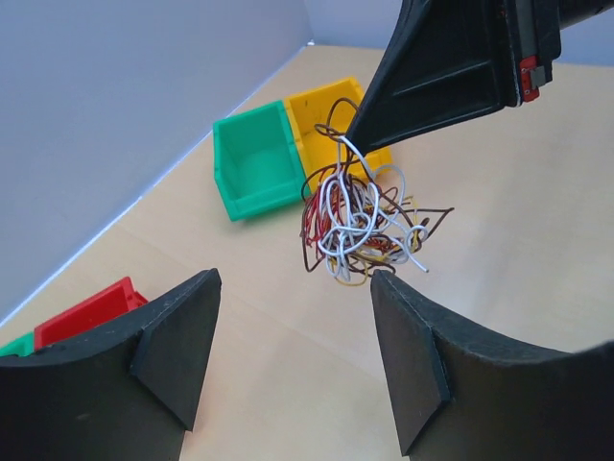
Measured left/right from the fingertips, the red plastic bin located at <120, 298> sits 8.6 inches to the left.
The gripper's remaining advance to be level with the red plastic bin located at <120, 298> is 5.5 inches.
